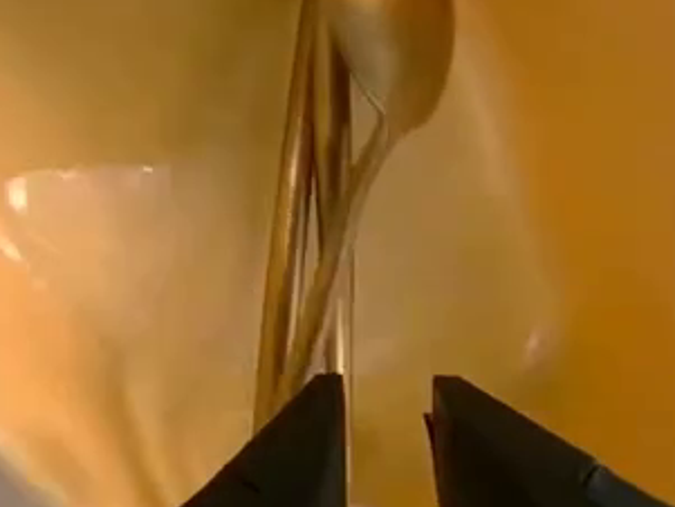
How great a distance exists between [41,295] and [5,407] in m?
0.029

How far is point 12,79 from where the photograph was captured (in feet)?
0.458

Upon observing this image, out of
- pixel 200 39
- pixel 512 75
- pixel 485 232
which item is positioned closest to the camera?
pixel 200 39

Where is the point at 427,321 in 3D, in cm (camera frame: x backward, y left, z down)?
(-20.0, -2.5, 1.9)

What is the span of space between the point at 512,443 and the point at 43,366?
122 mm

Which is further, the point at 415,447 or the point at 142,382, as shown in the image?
the point at 415,447

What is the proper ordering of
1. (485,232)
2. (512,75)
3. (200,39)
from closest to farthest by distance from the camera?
(200,39), (512,75), (485,232)

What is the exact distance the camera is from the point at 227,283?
0.175 meters

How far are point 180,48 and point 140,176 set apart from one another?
2.9cm

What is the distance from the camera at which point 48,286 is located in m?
0.158

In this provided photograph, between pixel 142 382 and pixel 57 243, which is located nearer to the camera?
pixel 57 243

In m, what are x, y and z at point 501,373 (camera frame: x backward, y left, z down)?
(-0.211, -0.047, 0.035)

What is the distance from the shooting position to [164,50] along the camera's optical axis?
15.0cm

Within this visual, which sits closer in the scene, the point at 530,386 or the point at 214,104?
the point at 214,104

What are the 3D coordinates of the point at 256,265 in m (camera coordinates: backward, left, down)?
(-0.177, 0.020, 0.003)

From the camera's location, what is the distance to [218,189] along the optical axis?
166 mm

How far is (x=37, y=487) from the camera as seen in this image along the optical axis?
0.580ft

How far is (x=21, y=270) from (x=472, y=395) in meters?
0.105

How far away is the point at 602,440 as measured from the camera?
0.195 meters

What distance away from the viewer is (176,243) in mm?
167

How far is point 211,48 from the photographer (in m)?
0.153

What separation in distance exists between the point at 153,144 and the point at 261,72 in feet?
0.092

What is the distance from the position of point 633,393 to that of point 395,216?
7.8cm
